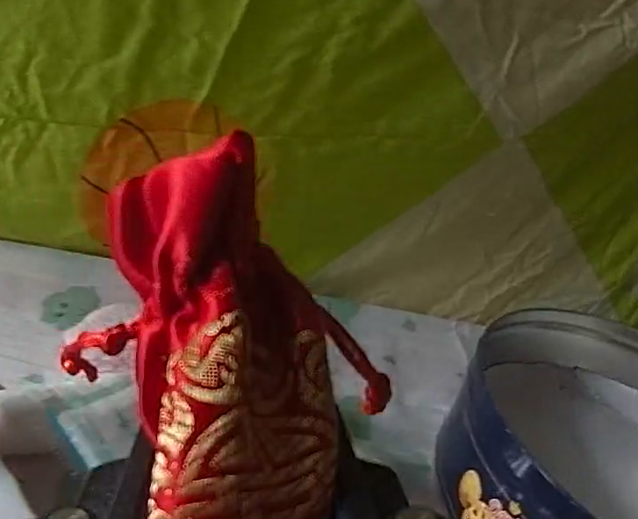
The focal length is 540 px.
How far is point column 538, row 173 from where the picture was taken, in cm? Just the number.
42.4
How far is point column 79, row 191 from where the picture was taken, in cm? Just the number.
38.5
How far is point column 206, row 290 from where the picture was taken, in cm? Just the number.
9.3
